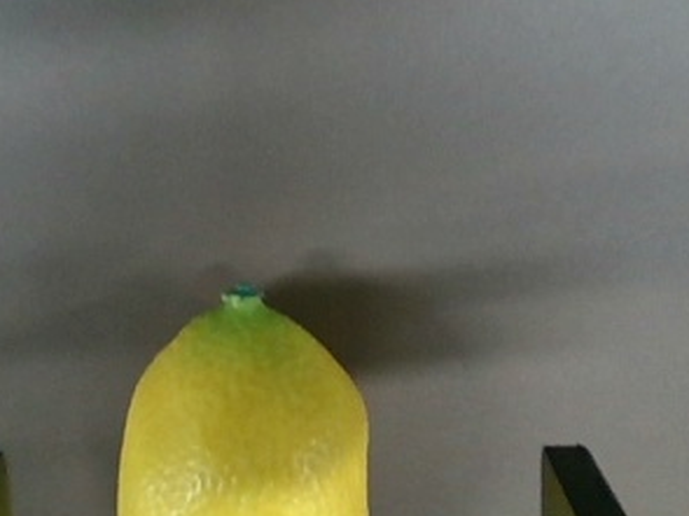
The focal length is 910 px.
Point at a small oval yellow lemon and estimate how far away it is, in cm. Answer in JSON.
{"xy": [244, 491], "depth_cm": 18.7}
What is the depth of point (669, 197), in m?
0.225
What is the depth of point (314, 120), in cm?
22.3
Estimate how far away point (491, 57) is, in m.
0.218
